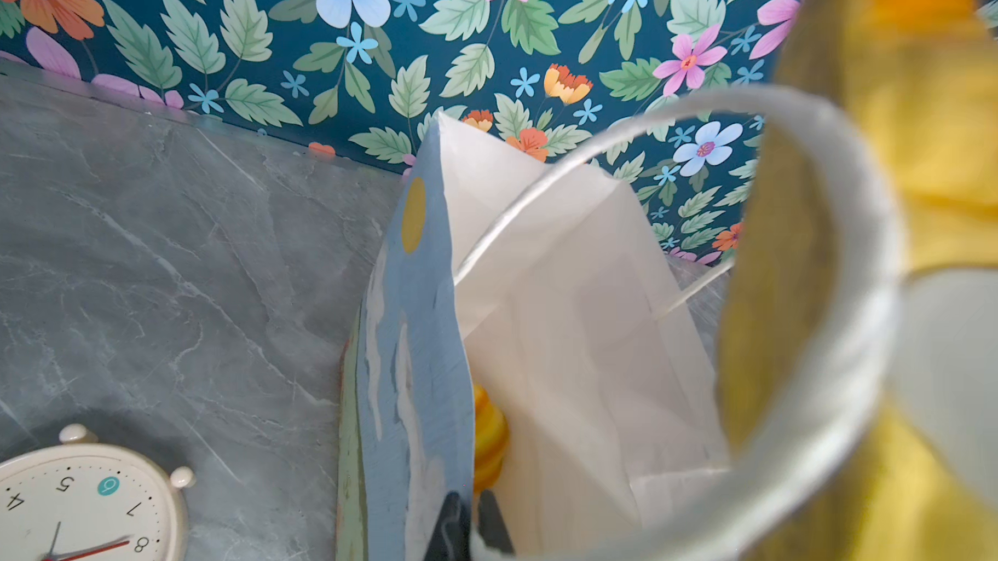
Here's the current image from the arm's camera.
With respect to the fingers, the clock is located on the left.
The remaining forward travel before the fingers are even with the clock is nine centimetres.
